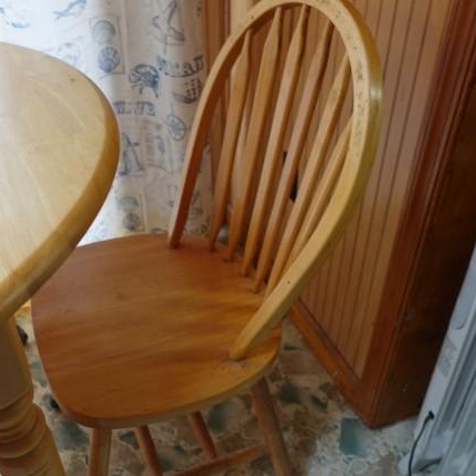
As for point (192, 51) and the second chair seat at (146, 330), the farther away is point (192, 51).
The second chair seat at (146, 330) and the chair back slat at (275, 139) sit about 37.3 centimetres from each other.
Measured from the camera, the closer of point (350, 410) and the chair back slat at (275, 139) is the chair back slat at (275, 139).
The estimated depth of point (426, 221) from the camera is 110.1 centimetres.
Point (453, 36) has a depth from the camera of 95.8 centimetres.
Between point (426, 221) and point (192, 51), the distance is 73.7 centimetres.
